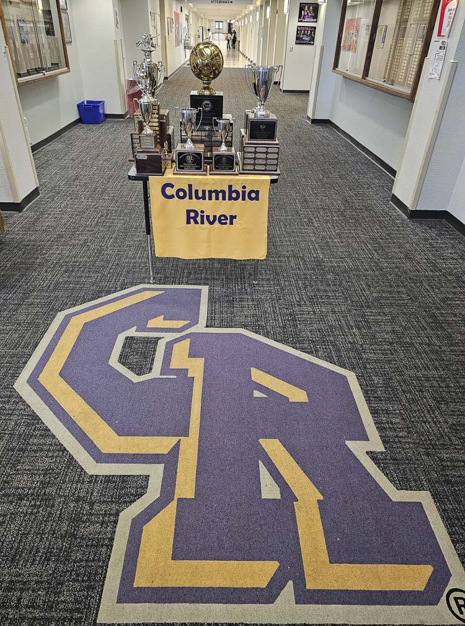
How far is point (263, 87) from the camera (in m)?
2.688
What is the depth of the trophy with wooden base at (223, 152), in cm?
264.1
